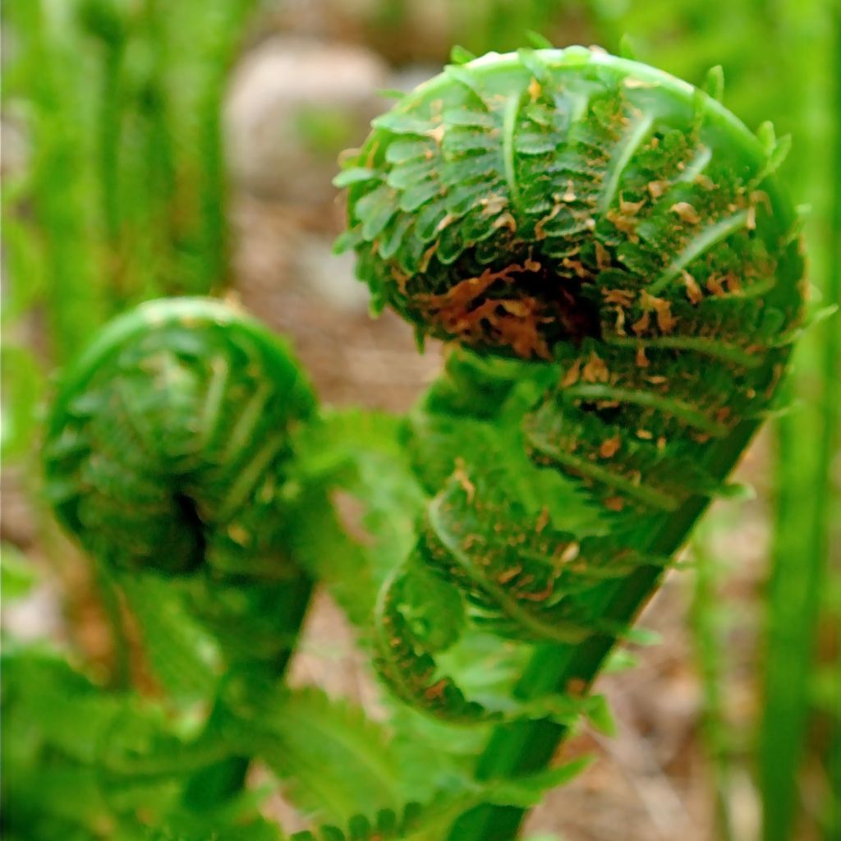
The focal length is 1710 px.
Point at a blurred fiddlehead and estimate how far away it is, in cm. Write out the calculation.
Location: (187, 465)
Endpoints: (137, 309), (248, 659)
Size in the image = sqrt((248 - 137)^2 + (659 - 309)^2) = 367 px
Physical size: about 4.0 cm
Distance = focal length * physical size / size in the image = 1710 * 4.0 / 367 = 18.6 cm
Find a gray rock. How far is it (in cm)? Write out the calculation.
Location: (299, 115)
Endpoints: (245, 187), (351, 46)
Size in the image = sqrt((351 - 245)^2 + (187 - 46)^2) = 176 px
Physical size: about 7.5 cm
Distance = focal length * physical size / size in the image = 1710 * 7.5 / 176 = 72.9 cm
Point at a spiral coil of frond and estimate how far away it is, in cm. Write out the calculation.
Location: (573, 294)
Endpoints: (483, 719), (604, 57)
Size in the image = sqrt((604 - 483)^2 + (719 - 57)^2) = 673 px
Physical size: about 5.9 cm
Distance = focal length * physical size / size in the image = 1710 * 5.9 / 673 = 15.0 cm
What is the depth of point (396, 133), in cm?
15.0
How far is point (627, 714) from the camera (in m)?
0.42
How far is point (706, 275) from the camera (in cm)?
14.5
